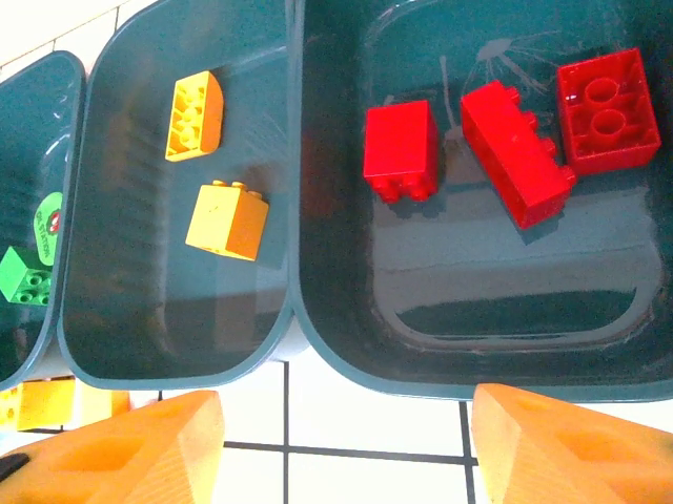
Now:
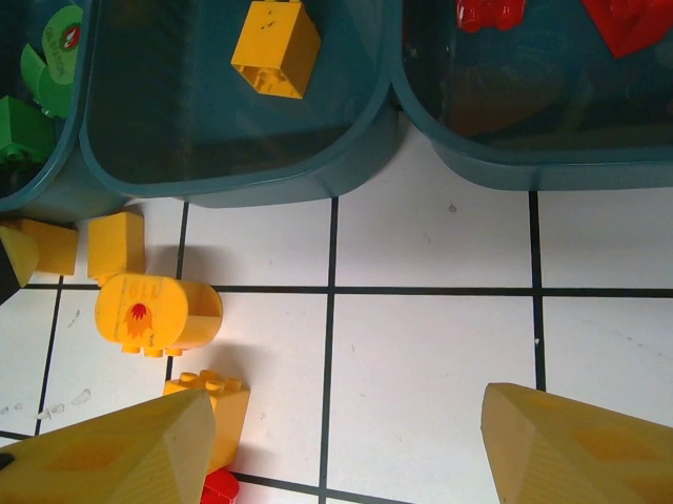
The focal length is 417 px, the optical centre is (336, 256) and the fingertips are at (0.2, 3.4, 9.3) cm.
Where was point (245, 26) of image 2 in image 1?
[196, 210]
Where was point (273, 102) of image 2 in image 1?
[231, 263]
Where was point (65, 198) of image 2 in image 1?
[54, 370]
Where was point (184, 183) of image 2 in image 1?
[146, 380]
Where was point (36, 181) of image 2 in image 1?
[28, 362]
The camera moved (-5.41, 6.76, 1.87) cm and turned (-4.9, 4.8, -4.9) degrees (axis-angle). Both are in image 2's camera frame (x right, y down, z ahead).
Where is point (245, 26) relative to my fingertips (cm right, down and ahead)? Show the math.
Same point in image 1: (196, 210)
Lens distortion: small
Corrected for the turn = (196, 210) rotated by (4.9, -4.8, 4.9) degrees = (160, 157)
Shift in y = 157 - 26 = 131 px
Pixels from centre = 157 - 256 = -99 px
Depth = (focal length · move down - pixels from centre · move ahead) / shift = (417 · 6.76 - (-99) · 1.87) / 131 = (2818.92 - (-185.13)) / 131 = 3004.05 / 131 = 22.9 cm
Right of the camera ≈ -5.0 cm
Down from the camera ≈ -12.8 cm
From the fingertips = (right, down, depth) - fingertips = (-5.0, -12.8, 22.9) - (0.2, 3.4, 9.3) = (-5.2, -16.2, 13.6) cm
Would the fingertips close on that exact spot? no
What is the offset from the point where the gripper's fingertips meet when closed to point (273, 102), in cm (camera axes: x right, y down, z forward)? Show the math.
Same point in image 1: (231, 263)
Lens distortion: small
Corrected for the turn = (231, 263) rotated by (4.9, -4.8, 4.9) degrees = (194, 216)
Shift in y = 216 - 102 = 114 px
Pixels from centre = 216 - 256 = -40 px
Depth = (focal length · move down - pixels from centre · move ahead) / shift = (417 · 6.76 - (-40) · 1.87) / 114 = (2818.92 - (-74.8)) / 114 = 2893.72 / 114 = 25.4 cm
Right of the camera = (x - centre x) · depth / focal length = (273 - 336) · 25.4 / 417 = -3.8 cm
Down from the camera = (y - centre y) · depth / focal length = (102 - 256) · 25.4 / 417 = -9.4 cm
From the fingertips = (right, down, depth) - fingertips = (-3.8, -9.4, 25.4) - (0.2, 3.4, 9.3) = (-4.0, -12.8, 16.1) cm
Would the fingertips close on that exact spot? no
